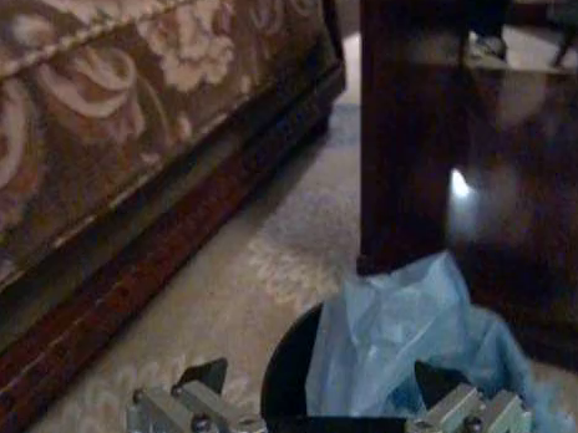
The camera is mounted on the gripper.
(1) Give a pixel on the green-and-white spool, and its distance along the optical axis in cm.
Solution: no green-and-white spool in view
